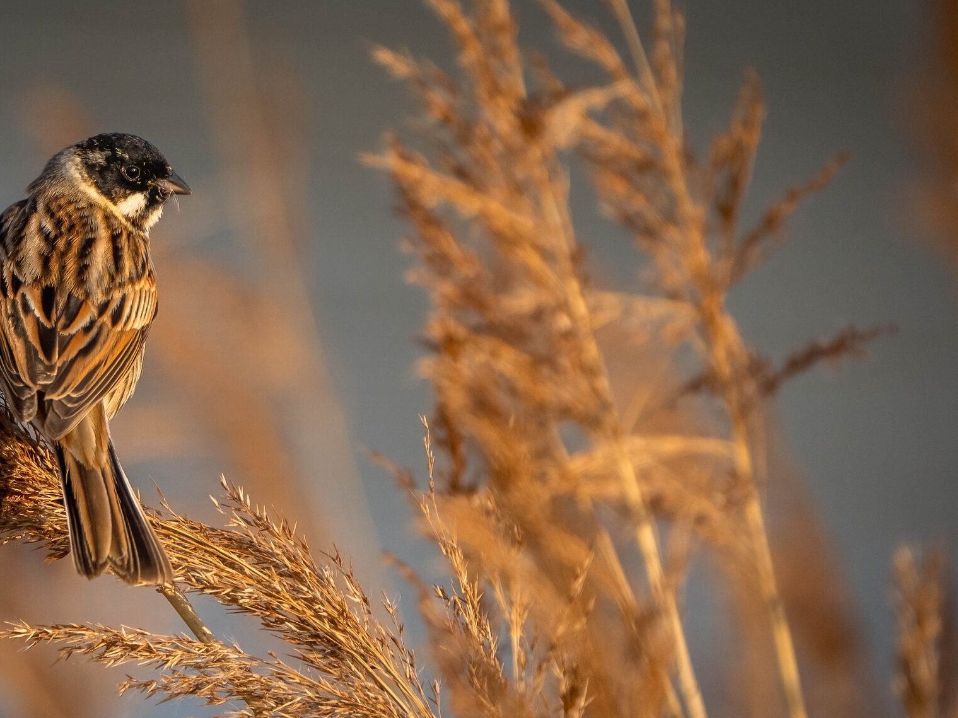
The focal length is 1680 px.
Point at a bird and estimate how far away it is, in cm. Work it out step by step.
Location: (77, 331)
Edge pixels: (74, 145), (89, 575)
Span in pixels = √((89 - 74)² + (575 - 145)²) = 430 px
Real span ≈ 13.5 cm
Distance from the camera = focal length × real span / span in pixels = 1680 × 13.5 / 430 = 52.7 cm
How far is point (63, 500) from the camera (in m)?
0.444
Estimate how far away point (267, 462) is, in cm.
61.3
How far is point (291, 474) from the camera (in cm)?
62.0
